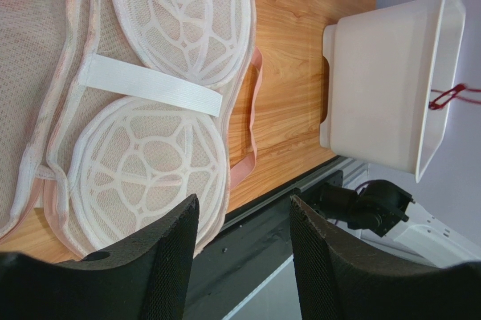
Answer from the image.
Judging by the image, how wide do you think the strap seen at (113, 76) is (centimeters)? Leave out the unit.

2.3

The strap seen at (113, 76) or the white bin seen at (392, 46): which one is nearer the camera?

strap

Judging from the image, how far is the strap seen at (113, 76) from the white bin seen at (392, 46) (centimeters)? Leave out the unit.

37.6

